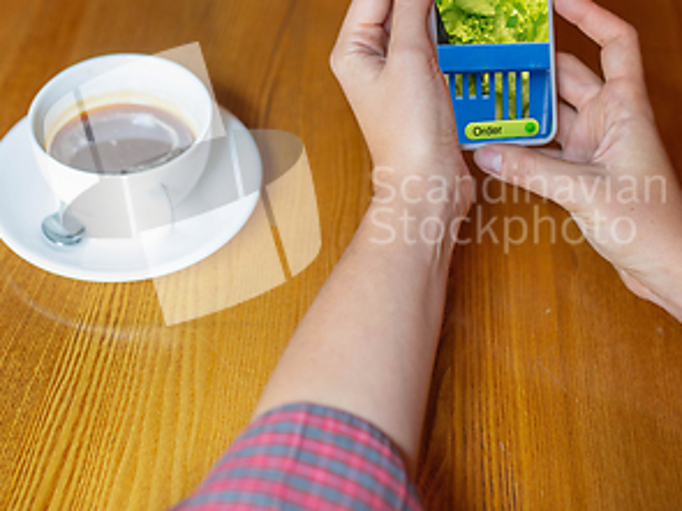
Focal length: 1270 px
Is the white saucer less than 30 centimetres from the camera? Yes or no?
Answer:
no
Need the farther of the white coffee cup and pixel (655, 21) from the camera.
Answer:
pixel (655, 21)
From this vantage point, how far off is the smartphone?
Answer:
approximately 73.7 centimetres
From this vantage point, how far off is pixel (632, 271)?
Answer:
approximately 66.5 centimetres
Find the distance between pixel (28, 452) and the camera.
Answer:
approximately 60.2 centimetres
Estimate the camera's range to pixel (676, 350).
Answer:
approximately 64.9 centimetres
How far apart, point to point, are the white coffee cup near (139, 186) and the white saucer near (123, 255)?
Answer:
approximately 4.3 centimetres
